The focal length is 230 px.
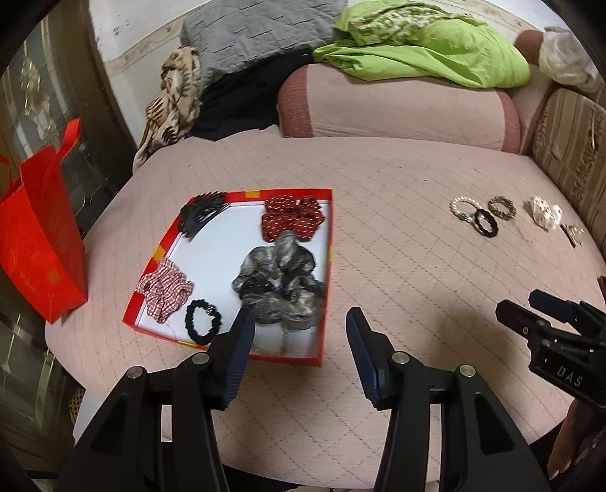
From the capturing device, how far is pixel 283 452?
0.531 ft

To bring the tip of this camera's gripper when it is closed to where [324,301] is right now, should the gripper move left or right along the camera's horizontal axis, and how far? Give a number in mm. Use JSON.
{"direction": "right", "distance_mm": 22}

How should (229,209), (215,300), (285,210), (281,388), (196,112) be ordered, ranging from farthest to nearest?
(196,112), (229,209), (285,210), (215,300), (281,388)

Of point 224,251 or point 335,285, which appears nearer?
point 335,285

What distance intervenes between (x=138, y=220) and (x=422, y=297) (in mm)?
575

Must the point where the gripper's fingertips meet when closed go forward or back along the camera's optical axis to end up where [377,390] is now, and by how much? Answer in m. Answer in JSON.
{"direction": "back", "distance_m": 0.066}

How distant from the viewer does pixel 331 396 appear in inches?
7.53

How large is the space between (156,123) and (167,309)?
0.766m

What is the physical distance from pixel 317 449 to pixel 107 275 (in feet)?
1.496

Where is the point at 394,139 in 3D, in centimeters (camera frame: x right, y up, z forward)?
(24.8, 30.2, 53.2)

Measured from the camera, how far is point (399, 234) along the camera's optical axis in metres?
0.318

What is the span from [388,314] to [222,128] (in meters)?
0.707

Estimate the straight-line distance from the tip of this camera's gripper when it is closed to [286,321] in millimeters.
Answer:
86

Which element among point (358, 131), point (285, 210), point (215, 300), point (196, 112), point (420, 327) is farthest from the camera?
point (196, 112)

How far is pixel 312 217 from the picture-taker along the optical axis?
314mm

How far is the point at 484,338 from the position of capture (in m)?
0.194

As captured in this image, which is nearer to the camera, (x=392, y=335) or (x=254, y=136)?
(x=392, y=335)

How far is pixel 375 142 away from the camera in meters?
0.518

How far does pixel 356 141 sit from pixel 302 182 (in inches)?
8.84

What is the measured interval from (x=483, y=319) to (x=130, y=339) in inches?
18.40

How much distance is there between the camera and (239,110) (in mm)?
621

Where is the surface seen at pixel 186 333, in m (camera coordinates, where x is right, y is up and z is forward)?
(-0.140, -0.098, 0.246)

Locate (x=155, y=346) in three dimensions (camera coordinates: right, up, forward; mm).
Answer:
(-189, -120, 240)

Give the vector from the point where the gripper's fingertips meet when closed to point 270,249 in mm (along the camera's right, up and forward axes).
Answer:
(-33, 38, 114)

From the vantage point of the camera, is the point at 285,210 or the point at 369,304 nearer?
the point at 369,304

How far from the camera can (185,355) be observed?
0.754 ft

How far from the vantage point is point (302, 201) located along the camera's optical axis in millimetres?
343
